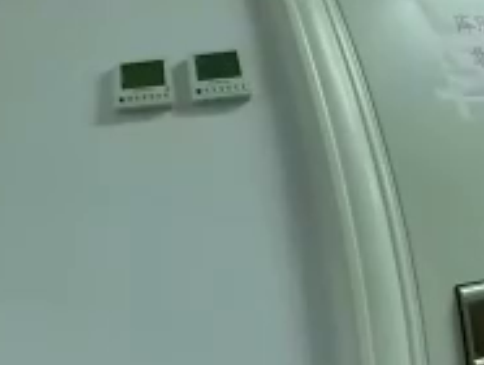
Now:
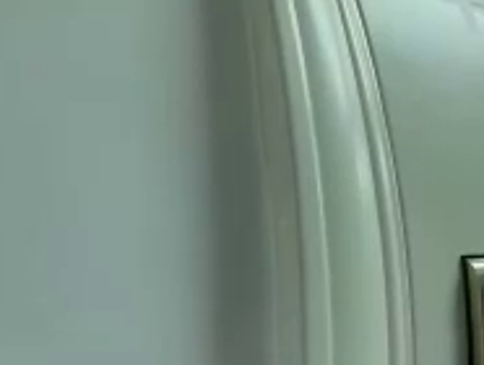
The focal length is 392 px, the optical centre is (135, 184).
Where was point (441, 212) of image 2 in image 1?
[440, 256]
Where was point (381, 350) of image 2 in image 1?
[403, 346]
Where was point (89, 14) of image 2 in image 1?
[216, 170]
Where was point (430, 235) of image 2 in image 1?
[432, 275]
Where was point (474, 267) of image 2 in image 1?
[464, 293]
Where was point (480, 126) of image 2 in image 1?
[468, 194]
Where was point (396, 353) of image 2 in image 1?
[414, 347]
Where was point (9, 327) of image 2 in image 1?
[206, 355]
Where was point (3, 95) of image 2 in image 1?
[179, 229]
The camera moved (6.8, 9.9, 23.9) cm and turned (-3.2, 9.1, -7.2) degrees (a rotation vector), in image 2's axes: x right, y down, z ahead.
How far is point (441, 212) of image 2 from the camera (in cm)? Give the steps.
Match in image 1: (440, 256)
Lens distortion: too large to triangulate
Estimated depth ~ 28.0 cm
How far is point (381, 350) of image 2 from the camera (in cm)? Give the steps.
Match in image 1: (403, 346)
Lens distortion: too large to triangulate
Estimated depth ~ 24.0 cm
